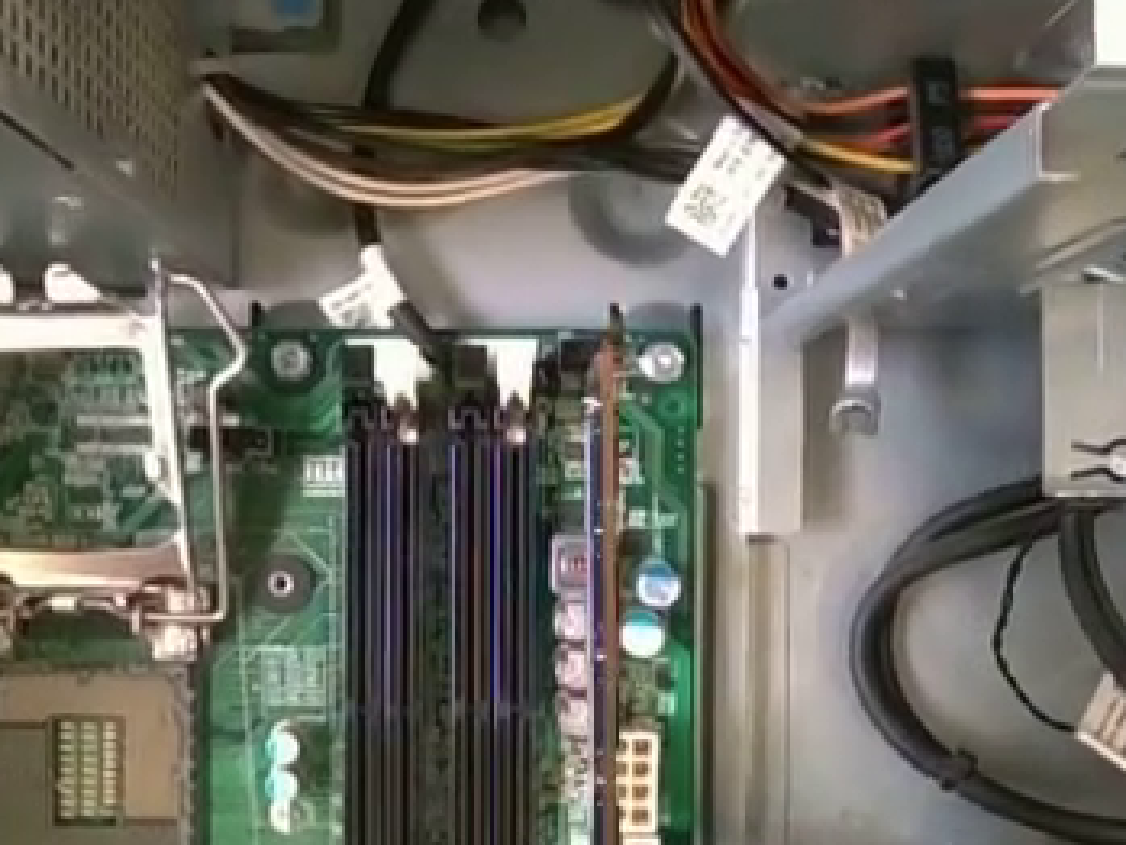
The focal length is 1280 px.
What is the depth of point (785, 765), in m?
0.26
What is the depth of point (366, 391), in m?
0.23
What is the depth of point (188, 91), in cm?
22.3
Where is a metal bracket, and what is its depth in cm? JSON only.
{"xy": [146, 585], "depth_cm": 24.3}
